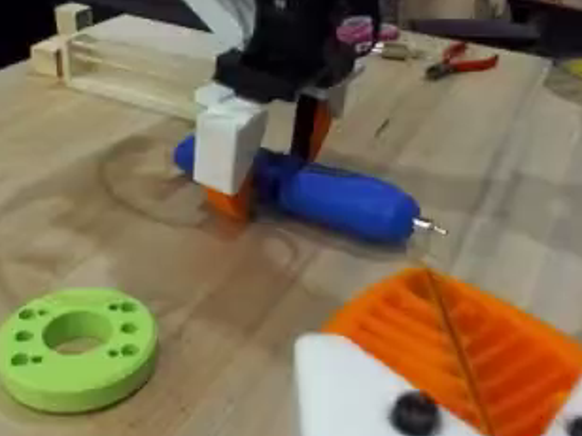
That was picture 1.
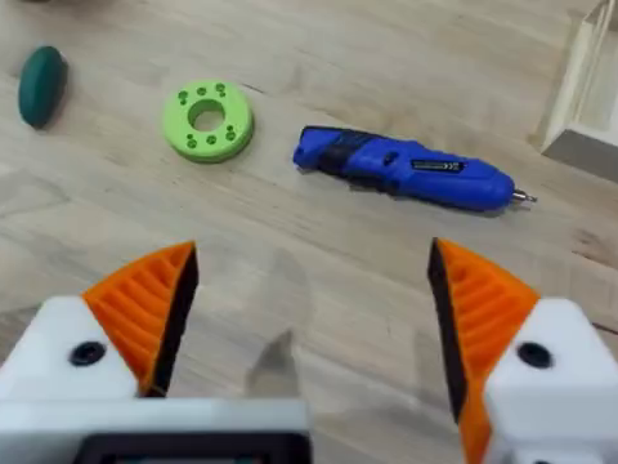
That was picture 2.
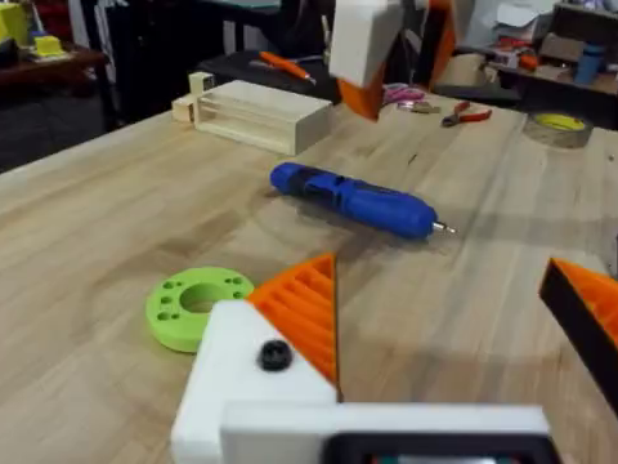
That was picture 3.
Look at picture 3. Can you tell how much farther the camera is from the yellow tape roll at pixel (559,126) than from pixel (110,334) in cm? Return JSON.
{"result_cm": 37.9}
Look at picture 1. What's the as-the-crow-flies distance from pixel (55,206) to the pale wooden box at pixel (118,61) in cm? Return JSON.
{"result_cm": 25.1}
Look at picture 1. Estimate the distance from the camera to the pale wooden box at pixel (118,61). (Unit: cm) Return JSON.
{"result_cm": 72.6}
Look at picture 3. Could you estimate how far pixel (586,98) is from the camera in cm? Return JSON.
{"result_cm": 192.6}
